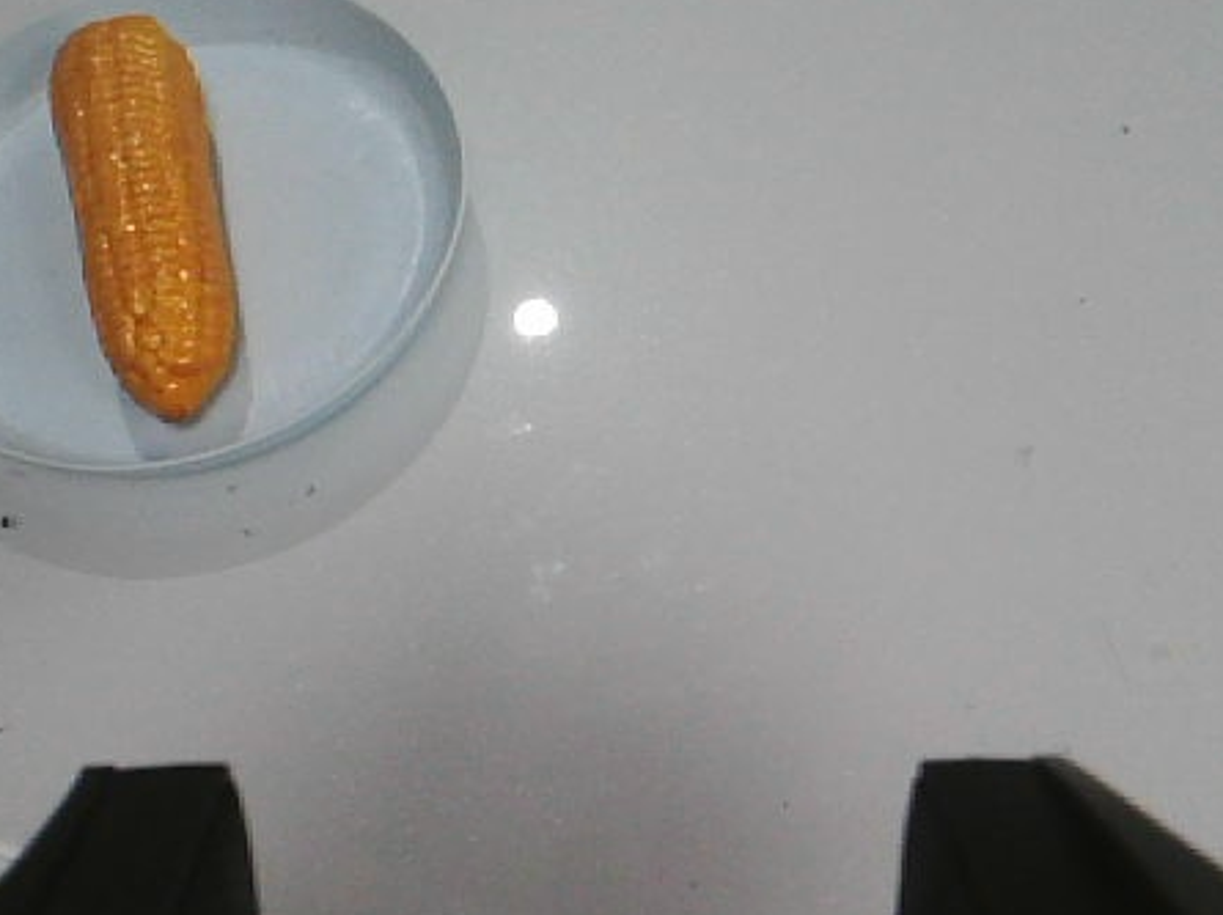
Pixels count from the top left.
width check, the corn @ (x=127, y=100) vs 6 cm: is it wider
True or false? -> false
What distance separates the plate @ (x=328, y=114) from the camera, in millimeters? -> 445 mm
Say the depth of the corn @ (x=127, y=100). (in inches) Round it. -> 16 in
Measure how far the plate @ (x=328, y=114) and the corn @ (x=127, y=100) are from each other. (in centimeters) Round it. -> 7 cm
